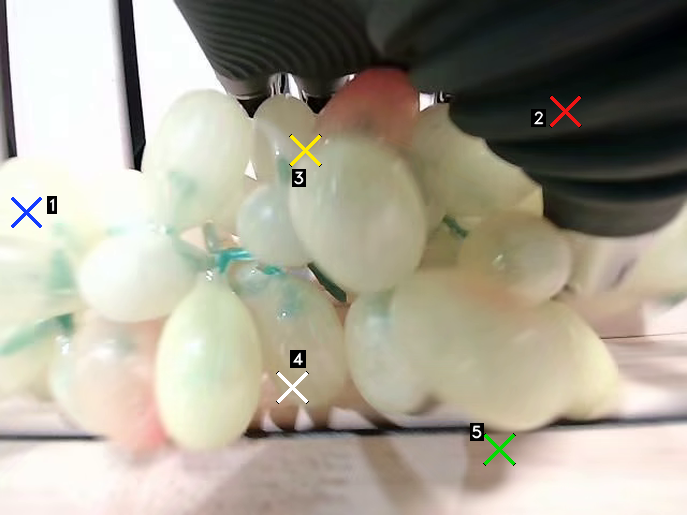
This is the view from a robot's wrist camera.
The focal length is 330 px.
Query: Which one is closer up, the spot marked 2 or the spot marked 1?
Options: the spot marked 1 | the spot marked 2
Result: the spot marked 2
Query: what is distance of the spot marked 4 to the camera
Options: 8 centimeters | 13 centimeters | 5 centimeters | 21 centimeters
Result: 8 centimeters
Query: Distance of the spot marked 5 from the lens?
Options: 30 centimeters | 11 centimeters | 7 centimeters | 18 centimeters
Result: 7 centimeters
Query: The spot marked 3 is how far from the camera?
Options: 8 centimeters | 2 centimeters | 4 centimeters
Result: 8 centimeters
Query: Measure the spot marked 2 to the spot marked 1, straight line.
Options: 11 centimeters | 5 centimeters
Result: 11 centimeters
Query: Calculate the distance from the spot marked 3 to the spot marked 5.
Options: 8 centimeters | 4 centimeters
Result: 8 centimeters
